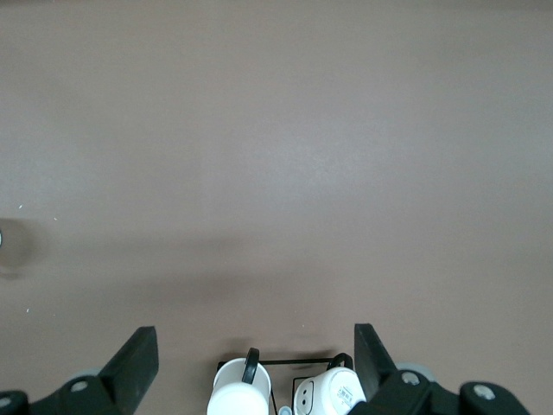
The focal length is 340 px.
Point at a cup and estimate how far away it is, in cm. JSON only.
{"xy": [240, 392], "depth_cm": 45.6}
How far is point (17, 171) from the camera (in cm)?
58.1
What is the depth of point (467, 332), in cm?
63.4
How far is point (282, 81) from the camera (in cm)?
59.0
